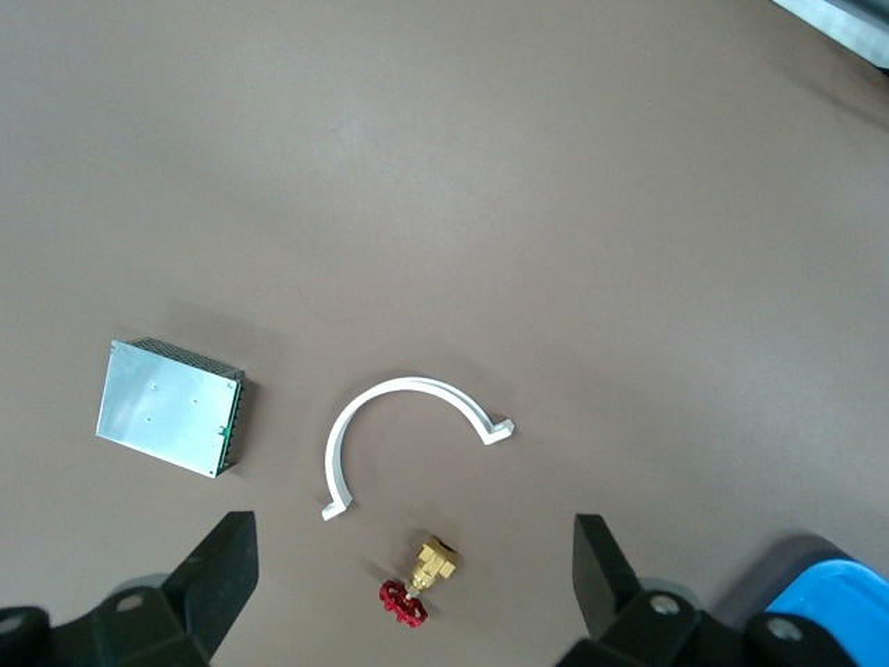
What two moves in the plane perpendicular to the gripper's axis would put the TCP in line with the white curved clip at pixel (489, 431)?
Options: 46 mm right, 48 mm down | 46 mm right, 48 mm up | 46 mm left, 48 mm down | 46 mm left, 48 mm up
46 mm right, 48 mm down
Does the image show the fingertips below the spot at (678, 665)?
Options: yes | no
no
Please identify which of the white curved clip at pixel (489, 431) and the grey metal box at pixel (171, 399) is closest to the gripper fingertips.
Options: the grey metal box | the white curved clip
the white curved clip
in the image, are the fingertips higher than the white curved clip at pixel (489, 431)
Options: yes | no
no
